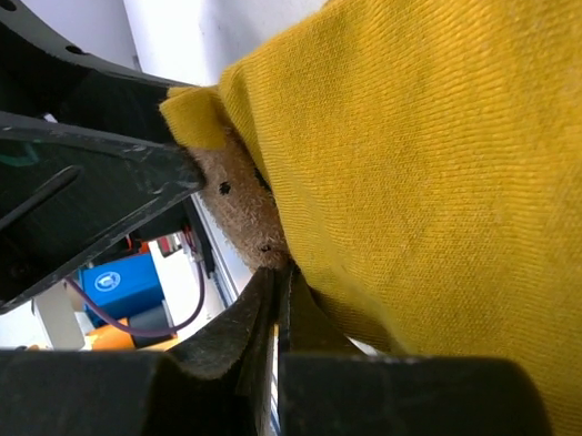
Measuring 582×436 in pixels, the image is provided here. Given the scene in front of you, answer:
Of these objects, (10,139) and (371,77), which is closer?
(371,77)

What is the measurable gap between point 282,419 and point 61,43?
0.652 feet

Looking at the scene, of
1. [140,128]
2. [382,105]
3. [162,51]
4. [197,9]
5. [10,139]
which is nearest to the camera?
[382,105]

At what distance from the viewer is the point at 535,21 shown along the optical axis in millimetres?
47

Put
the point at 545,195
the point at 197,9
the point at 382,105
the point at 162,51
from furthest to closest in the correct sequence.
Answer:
1. the point at 162,51
2. the point at 197,9
3. the point at 382,105
4. the point at 545,195

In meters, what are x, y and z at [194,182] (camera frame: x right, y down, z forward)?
(-0.028, -0.010, 0.129)

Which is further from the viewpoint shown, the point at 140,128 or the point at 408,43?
the point at 140,128

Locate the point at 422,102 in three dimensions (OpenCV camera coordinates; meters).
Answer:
(0.020, -0.018, 0.067)

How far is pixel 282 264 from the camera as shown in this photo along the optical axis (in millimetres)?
137

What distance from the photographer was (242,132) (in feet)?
0.41

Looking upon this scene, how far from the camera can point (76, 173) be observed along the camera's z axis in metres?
0.13

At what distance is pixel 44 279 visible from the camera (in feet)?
0.47

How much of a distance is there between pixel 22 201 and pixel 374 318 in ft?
0.38

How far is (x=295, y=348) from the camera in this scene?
0.253ft

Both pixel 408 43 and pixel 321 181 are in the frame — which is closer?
pixel 408 43

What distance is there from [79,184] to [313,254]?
75mm

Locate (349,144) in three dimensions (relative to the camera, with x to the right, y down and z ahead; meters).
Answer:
(0.011, -0.014, 0.085)

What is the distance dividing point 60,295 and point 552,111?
81.4 cm

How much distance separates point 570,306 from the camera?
0.06 meters

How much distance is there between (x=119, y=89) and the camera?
0.17 m

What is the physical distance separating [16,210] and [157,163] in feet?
0.18

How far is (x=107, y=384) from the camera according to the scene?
33mm
